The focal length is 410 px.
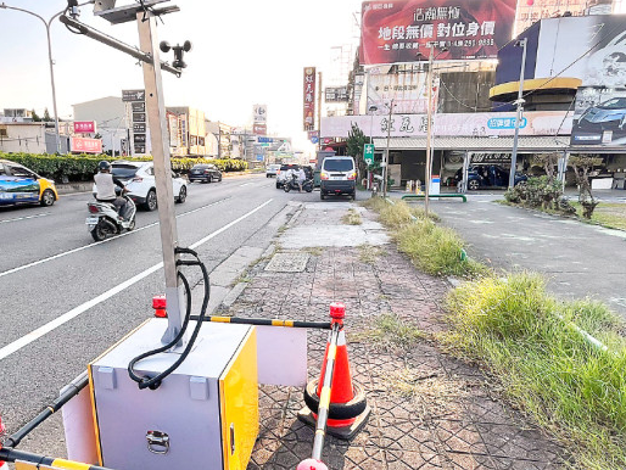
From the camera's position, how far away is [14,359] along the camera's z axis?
320cm

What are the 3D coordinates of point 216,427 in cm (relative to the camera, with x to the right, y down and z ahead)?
(-47, 91, 187)

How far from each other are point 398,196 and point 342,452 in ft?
65.1

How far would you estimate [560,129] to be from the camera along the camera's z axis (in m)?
25.2

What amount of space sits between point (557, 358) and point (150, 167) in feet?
40.0

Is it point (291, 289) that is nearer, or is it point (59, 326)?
point (59, 326)

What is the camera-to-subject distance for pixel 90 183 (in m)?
21.0

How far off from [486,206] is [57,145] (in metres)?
20.3

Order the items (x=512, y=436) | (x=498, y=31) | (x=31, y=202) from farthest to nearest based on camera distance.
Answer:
(x=498, y=31), (x=31, y=202), (x=512, y=436)

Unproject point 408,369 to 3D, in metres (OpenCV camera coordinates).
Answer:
(0.76, 1.11, 3.43)

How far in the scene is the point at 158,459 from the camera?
1.96 metres

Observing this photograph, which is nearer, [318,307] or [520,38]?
[318,307]

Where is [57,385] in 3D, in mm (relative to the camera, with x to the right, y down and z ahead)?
(-1933, 1138, 2862)

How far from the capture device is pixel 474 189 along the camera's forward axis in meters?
28.5

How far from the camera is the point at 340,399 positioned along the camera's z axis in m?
2.66

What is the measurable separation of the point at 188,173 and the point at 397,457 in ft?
109

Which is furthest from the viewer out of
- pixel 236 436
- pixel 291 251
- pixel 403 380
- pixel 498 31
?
pixel 498 31

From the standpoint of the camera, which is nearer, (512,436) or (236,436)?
(236,436)

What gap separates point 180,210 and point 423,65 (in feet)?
103

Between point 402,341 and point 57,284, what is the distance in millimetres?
4543

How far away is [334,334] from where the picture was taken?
2.67 m

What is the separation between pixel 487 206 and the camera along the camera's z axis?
1731 cm

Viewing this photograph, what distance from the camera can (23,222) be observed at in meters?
9.93
